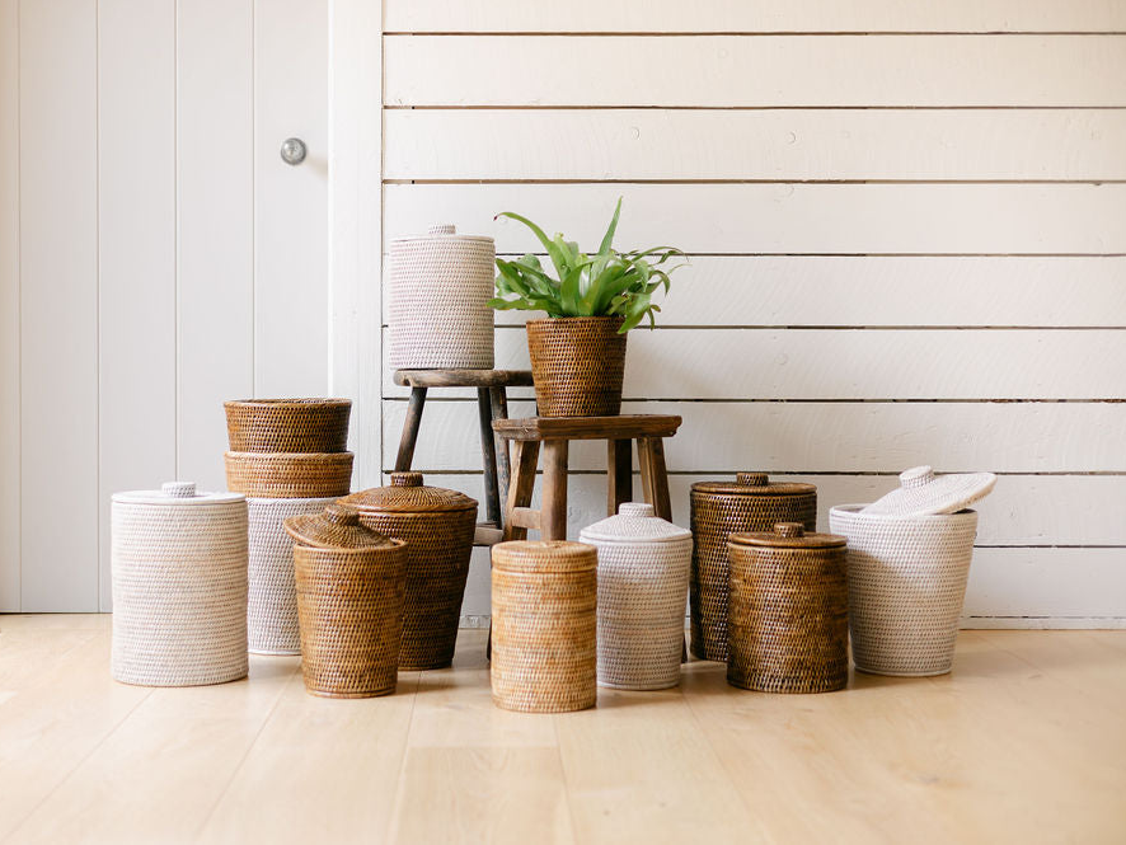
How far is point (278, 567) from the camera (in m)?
2.295
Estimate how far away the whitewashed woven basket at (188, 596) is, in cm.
202.0
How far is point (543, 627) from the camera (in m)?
1.895
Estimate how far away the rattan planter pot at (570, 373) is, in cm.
223.6
